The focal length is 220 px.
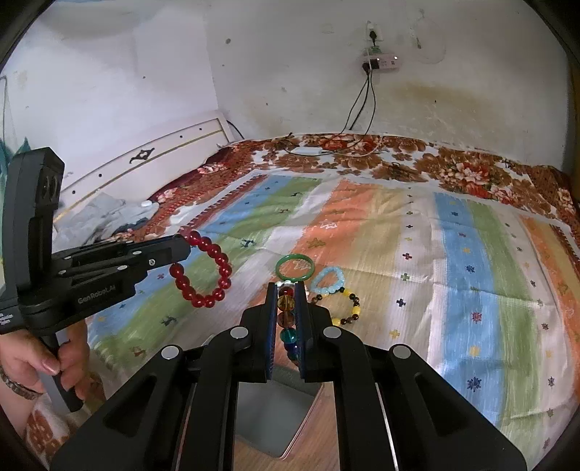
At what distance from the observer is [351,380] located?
5.2 cm

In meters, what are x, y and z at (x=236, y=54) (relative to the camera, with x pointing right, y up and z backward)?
(-0.309, 1.074, -0.952)

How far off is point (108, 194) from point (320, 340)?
1048 millimetres

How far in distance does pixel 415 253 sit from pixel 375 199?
24.1 centimetres

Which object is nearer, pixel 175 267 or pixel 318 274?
pixel 175 267

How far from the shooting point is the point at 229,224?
1.910ft

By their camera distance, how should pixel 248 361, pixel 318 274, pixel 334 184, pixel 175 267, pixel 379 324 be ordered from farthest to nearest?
1. pixel 334 184
2. pixel 318 274
3. pixel 379 324
4. pixel 175 267
5. pixel 248 361

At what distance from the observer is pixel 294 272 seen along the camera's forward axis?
409 mm

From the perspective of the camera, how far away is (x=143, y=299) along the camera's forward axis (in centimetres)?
36.9

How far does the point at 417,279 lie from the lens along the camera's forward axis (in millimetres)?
336

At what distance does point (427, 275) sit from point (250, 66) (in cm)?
130.3

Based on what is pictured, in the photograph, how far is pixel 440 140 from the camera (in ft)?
2.563

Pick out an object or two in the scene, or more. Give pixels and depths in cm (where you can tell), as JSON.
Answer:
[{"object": "pale blue bead bracelet", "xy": [328, 280]}, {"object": "green bangle", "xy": [294, 266]}, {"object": "yellow-and-brown bead bracelet", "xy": [344, 308]}, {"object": "red bead bracelet", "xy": [202, 270]}, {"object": "striped cloth", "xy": [472, 290], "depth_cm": 28.6}]

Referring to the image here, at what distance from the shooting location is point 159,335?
0.297 metres

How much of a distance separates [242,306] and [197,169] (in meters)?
0.873

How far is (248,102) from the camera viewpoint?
112.3 centimetres

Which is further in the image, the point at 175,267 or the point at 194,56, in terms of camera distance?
the point at 194,56

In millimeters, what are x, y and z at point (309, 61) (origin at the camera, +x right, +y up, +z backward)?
(101, 870, -844)
